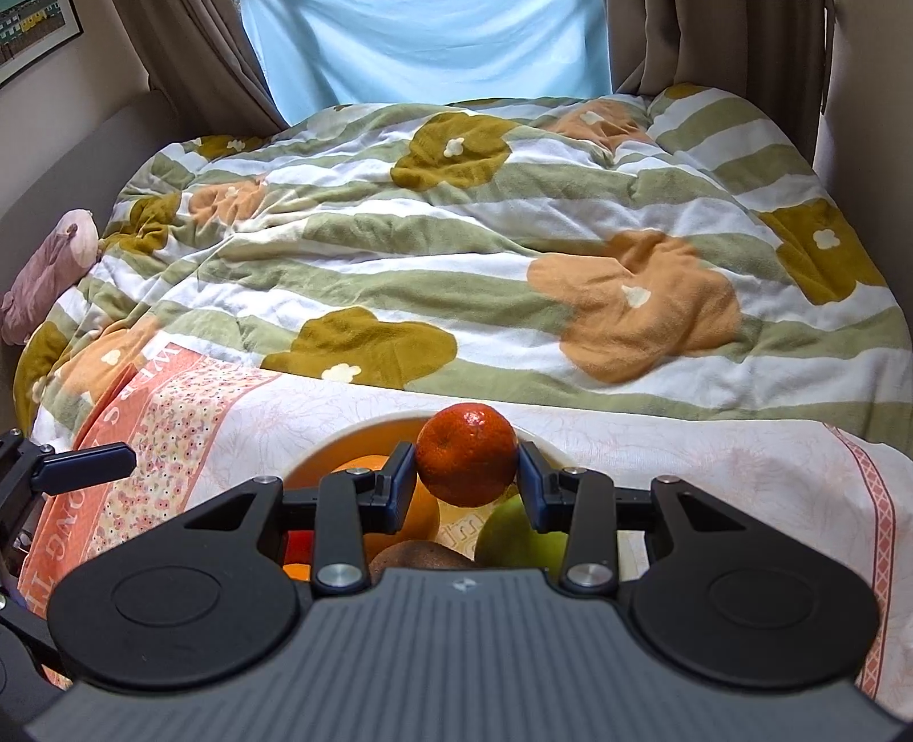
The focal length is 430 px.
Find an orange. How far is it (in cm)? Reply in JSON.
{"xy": [467, 447], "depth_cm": 12.6}
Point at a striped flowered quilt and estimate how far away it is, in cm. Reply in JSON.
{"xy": [622, 253], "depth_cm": 57.4}
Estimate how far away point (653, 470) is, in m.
0.214
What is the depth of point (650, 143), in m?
0.767
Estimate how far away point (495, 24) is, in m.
0.992
